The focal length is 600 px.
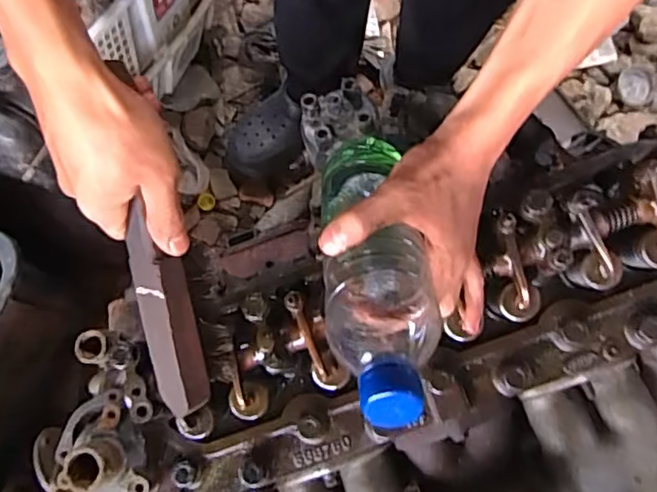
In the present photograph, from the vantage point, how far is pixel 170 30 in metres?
0.964

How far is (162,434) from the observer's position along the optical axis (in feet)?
1.608

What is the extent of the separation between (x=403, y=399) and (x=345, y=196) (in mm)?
155

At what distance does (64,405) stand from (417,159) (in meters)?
0.886

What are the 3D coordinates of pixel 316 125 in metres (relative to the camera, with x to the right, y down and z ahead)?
(-0.011, -0.107, 0.530)

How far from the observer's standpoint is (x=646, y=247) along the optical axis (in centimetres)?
44.7

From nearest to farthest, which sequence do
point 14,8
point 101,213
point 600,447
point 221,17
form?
point 14,8, point 101,213, point 600,447, point 221,17

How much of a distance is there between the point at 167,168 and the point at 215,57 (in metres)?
0.889

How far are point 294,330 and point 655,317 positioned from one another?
0.273 metres

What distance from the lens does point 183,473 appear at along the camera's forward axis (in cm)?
47.6

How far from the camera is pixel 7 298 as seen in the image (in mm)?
705

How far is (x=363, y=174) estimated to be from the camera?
40.1 cm

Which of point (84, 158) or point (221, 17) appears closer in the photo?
point (84, 158)

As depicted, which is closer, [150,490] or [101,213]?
[101,213]

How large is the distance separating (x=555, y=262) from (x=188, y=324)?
0.858 ft

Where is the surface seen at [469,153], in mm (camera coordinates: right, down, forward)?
(86, -57, 363)

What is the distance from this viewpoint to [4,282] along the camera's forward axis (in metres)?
0.700

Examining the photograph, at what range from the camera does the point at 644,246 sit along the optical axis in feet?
1.469

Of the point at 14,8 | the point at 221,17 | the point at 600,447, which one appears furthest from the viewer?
the point at 221,17

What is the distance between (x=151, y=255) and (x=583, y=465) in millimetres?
366

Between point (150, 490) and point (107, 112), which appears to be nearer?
point (107, 112)

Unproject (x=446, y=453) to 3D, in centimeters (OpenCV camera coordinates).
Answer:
(10.0, 17.5, 50.3)

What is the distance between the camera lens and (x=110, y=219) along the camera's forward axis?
37.8 cm
